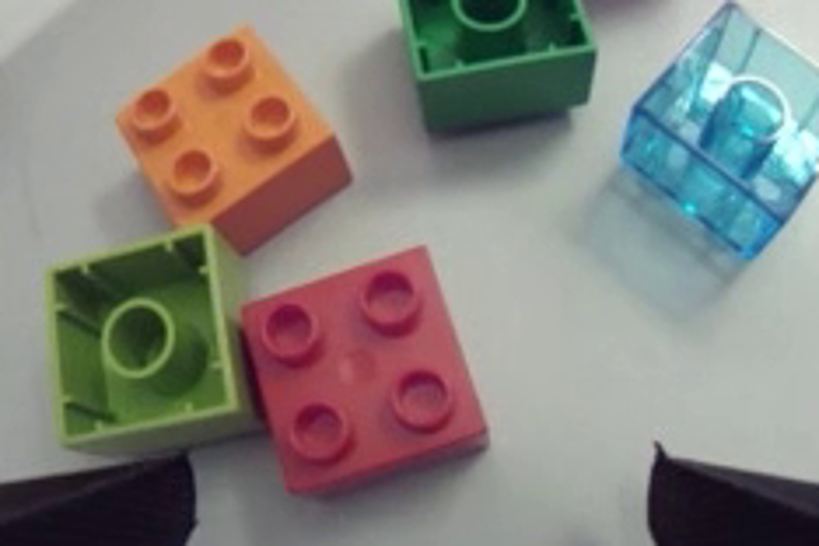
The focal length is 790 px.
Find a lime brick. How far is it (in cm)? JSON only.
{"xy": [145, 337], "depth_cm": 13.0}
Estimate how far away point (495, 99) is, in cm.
13.9
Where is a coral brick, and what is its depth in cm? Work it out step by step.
Pixel: (365, 365)
Endpoints: (264, 410), (460, 345)
Size in the image = √((460 - 264)² + (410 - 345)²) = 206 px
Real size ≈ 3.1 cm
Depth = focal length × real size / size in the image = 790 × 3.1 / 206 = 11.9 cm
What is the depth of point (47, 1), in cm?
17.4
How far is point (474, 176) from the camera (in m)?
0.15
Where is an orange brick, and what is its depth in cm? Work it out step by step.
Pixel: (236, 131)
Endpoints: (156, 198), (303, 97)
Size in the image = √((303 - 156)² + (198 - 97)²) = 178 px
Real size ≈ 3.1 cm
Depth = focal length × real size / size in the image = 790 × 3.1 / 178 = 13.8 cm
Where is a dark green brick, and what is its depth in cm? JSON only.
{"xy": [488, 22], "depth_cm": 14.5}
